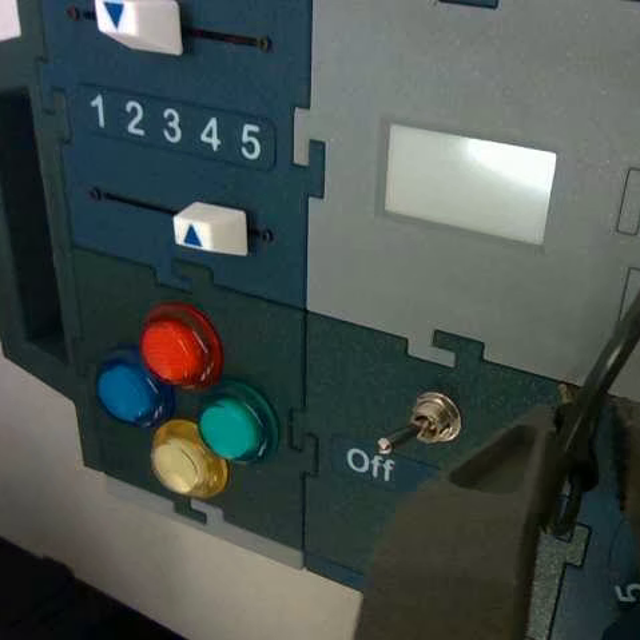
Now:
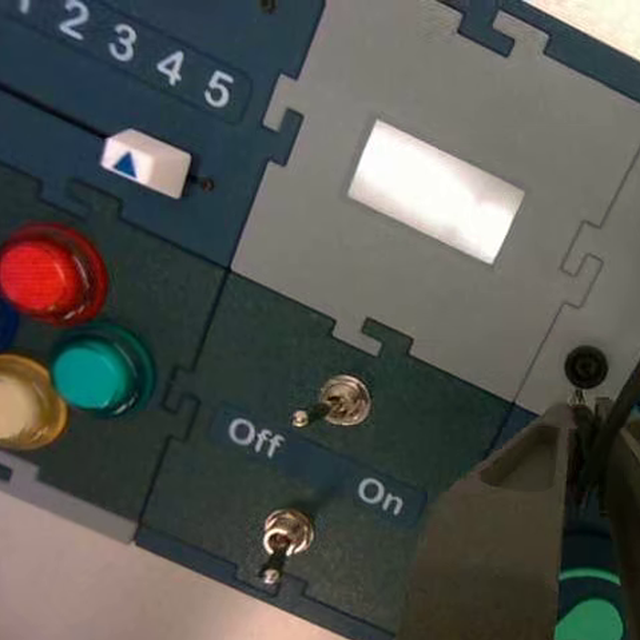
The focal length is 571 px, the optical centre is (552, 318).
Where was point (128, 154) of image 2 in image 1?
[191, 227]
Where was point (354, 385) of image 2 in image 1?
[438, 400]
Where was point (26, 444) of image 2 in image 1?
[206, 492]
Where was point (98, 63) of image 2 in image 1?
[159, 151]
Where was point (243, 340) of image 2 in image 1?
[336, 374]
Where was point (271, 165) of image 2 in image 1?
[312, 200]
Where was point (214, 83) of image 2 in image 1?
[246, 137]
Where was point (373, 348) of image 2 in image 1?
[448, 359]
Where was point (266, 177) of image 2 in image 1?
[311, 213]
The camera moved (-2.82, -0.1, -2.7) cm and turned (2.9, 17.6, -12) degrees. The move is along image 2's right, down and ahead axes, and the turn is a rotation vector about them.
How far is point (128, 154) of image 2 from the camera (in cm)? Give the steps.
In image 1: (191, 227)
Lens distortion: small
Without the rotation = (191, 227) rotated by (-2.9, -17.6, 12) degrees = (-81, 118)
Disparity in x = -81 - 128 = -209 px
Pixels from centre = -81 - 552 = -633 px
Depth = (focal length * move right - pixels from centre * move ahead) / disparity = (571 * (-2.82) - (-633) * (-2.7)) / (-209) = (-1610.22 - 1709.1) / (-209) = -3319.32 / (-209) = 15.9 cm
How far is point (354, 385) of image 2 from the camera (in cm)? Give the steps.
In image 1: (438, 400)
Lens distortion: small
Without the rotation = (438, 400) rotated by (-2.9, -17.6, 12) degrees = (215, 393)
Disparity in x = 215 - 354 = -139 px
Pixels from centre = 215 - 552 = -337 px
Depth = (focal length * move right - pixels from centre * move ahead) / disparity = (571 * (-2.82) - (-337) * (-2.7)) / (-139) = (-1610.22 - 909.9) / (-139) = -2520.12 / (-139) = 18.1 cm
